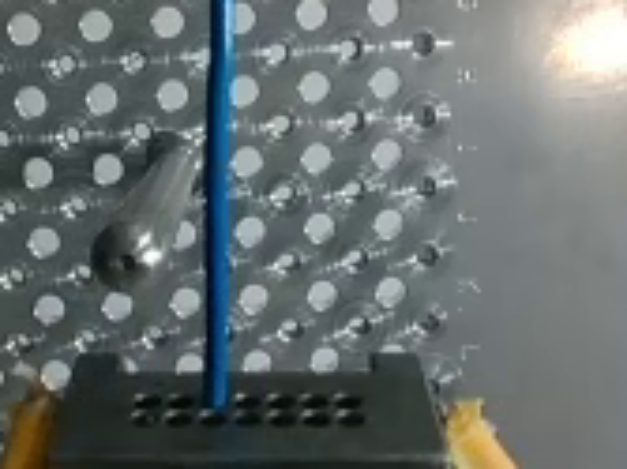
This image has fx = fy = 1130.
Which is further into the scene, the surface at (x=125, y=455) or the steel post @ (x=148, y=215)?
Answer: steel post @ (x=148, y=215)
Please verify whether the lens is less than 70 cm from the surface at (x=249, y=302).
Answer: yep
Camera distance of the surface at (x=617, y=339)? In cm, please. No need to be exact. Number only.
Answer: 34
how far away is the surface at (x=125, y=185) from the camera in this shot
In cm, please. No need to be exact. Number only.
Answer: 32
distance camera the surface at (x=294, y=58)
In cm, please. No need to be exact. Number only.
Answer: 32
Calculate the distance from the surface at (x=617, y=339) to the steel post @ (x=148, y=215). In cm, please. No need to be exact. Number only.
Answer: 20
How far away from the viewer does the surface at (x=535, y=418) sit? In cm, please. No need to be exact. Number only.
Answer: 34
